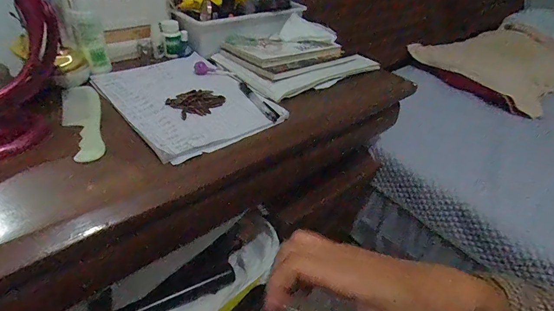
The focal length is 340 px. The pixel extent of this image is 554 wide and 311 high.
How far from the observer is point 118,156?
42.5cm

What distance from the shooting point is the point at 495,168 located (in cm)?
87.1

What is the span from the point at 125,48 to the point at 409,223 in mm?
743

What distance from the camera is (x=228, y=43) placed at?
67.7 centimetres

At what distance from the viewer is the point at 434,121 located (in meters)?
0.81

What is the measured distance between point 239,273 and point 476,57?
942mm

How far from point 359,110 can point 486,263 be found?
42.2 centimetres

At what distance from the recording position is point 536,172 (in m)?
0.83

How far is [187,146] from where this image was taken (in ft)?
1.45

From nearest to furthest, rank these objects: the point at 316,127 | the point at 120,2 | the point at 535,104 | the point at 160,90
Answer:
1. the point at 160,90
2. the point at 120,2
3. the point at 316,127
4. the point at 535,104

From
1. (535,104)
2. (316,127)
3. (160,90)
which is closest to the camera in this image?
(160,90)

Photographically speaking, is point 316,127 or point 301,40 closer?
point 301,40

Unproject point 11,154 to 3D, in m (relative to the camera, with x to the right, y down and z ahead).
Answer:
(-0.327, -0.001, 0.413)

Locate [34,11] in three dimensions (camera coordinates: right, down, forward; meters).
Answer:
(-0.301, -0.180, 0.418)

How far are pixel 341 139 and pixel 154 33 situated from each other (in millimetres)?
478

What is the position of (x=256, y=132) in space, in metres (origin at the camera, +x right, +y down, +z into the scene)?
(-0.029, -0.034, 0.486)

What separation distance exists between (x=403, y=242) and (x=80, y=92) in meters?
0.76

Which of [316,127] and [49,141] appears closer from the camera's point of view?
[49,141]

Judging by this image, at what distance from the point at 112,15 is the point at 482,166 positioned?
3.067 feet

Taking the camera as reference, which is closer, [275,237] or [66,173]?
[66,173]

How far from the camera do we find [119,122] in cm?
47.7

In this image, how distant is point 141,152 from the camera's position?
432 millimetres

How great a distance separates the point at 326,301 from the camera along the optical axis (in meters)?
0.23
